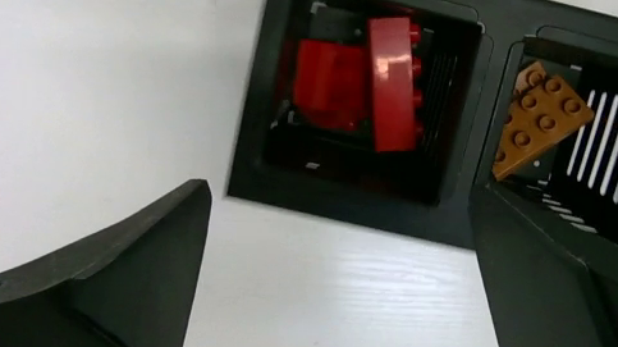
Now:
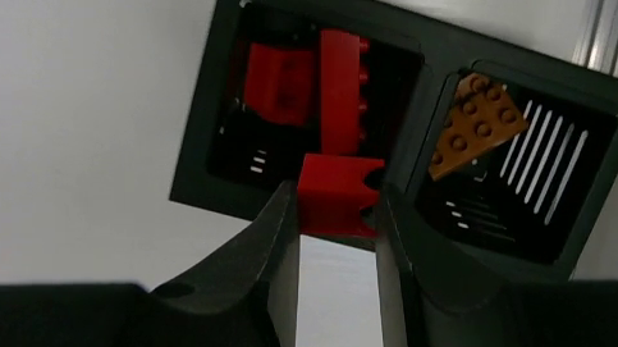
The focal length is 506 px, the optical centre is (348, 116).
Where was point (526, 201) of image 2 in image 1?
[603, 193]
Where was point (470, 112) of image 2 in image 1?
[529, 105]
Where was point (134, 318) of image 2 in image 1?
on the gripper
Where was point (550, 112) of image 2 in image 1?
[617, 96]
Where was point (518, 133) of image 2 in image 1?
[584, 124]
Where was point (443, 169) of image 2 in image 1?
[506, 167]
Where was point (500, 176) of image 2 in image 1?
[568, 173]
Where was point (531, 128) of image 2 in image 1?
[598, 117]
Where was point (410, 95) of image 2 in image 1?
[472, 69]
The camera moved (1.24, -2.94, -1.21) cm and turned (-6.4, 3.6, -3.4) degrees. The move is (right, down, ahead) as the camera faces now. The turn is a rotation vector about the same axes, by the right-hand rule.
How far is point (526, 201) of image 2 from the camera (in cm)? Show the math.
Same point in image 1: (603, 193)
Lens distortion: small
Corrected for the turn = (603, 193) rotated by (6.4, -3.6, 3.4) degrees = (558, 148)
Shift in y = 148 - 201 = -53 px
Pixels from centre = 148 - 116 = 32 px
Depth = (focal length * move down - pixels from centre * move ahead) / shift = (506 * (-2.94) - 32 * (-1.21)) / (-53) = (-1487.64 - (-38.72)) / (-53) = -1448.92 / (-53) = 27.3 cm
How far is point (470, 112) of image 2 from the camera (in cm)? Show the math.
Same point in image 1: (529, 105)
Lens distortion: small
Corrected for the turn = (529, 105) rotated by (6.4, -3.6, 3.4) degrees = (497, 59)
Shift in y = 59 - 112 = -53 px
Pixels from centre = 59 - 116 = -57 px
Depth = (focal length * move down - pixels from centre * move ahead) / shift = (506 * (-2.94) - (-57) * (-1.21)) / (-53) = (-1487.64 - 68.97) / (-53) = -1556.61 / (-53) = 29.4 cm
